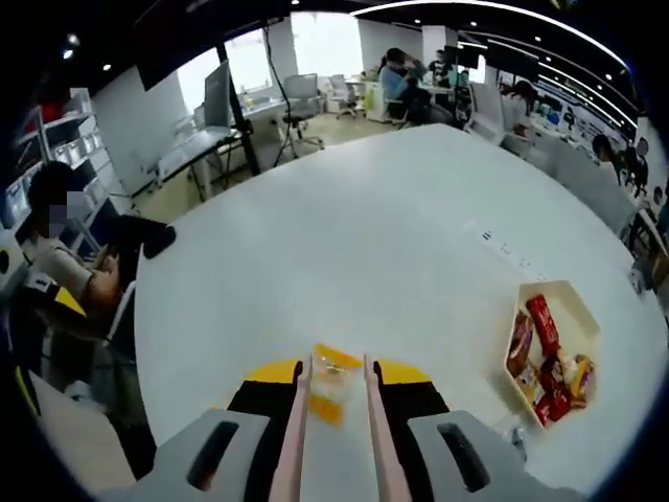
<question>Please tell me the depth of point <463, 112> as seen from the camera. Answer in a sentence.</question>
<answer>The depth is 2.72 m.</answer>
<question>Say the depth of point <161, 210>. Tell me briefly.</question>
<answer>Around 2.13 m.</answer>
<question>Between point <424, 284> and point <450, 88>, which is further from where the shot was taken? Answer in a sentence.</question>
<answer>I'd go with point <450, 88>.</answer>
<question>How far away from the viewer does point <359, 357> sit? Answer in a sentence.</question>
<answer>It's about 0.22 m away.</answer>
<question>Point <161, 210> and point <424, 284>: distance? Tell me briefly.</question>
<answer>Around 3.11 m.</answer>
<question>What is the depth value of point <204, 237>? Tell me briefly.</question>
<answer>Estimated at 0.38 m.</answer>
